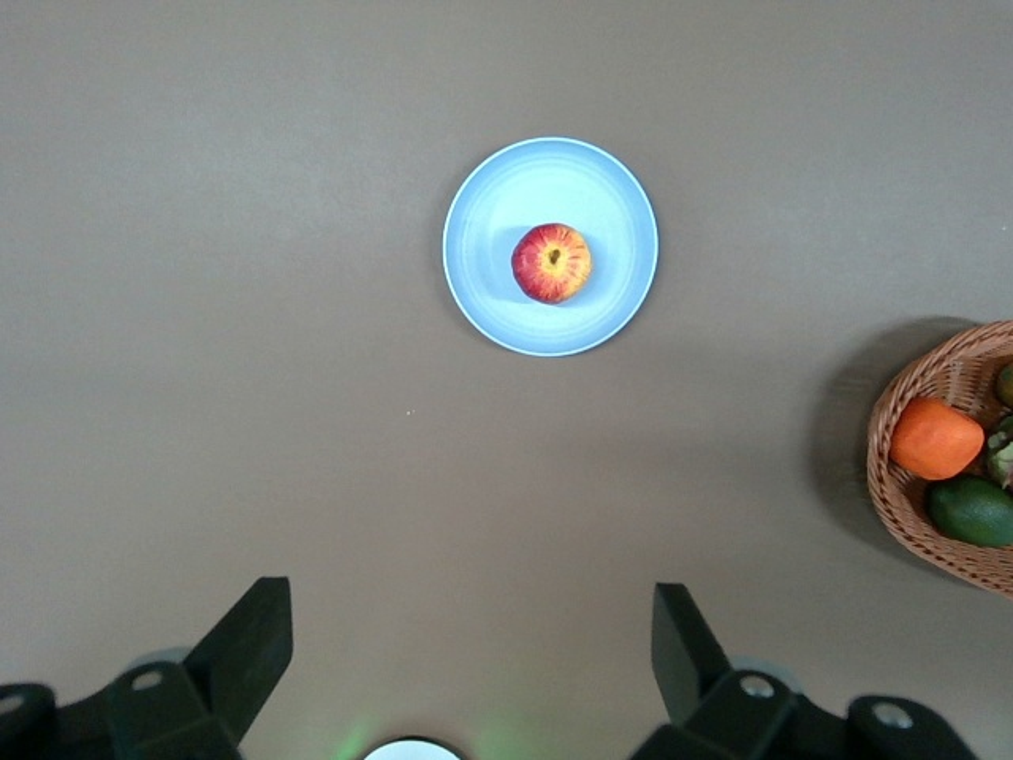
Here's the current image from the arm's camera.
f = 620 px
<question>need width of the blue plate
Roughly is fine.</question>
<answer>199mm</answer>
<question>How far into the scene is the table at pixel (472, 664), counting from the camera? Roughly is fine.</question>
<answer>682mm</answer>
